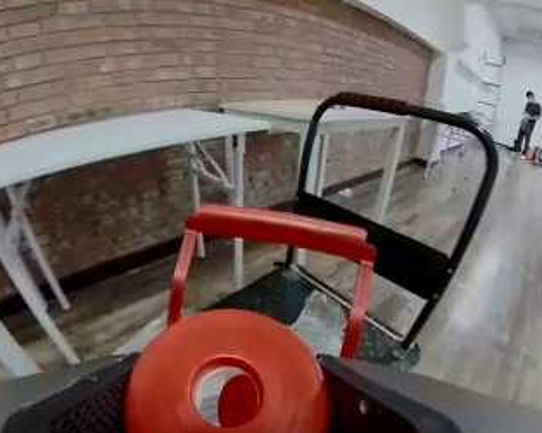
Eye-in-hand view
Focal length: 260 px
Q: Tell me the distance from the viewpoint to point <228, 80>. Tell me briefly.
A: About 1.19 m.
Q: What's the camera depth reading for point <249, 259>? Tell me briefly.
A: Estimated at 1.37 m.
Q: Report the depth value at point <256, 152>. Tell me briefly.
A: 1.48 m from the camera.
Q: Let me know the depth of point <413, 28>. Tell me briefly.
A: The camera is 1.90 m from point <413, 28>.
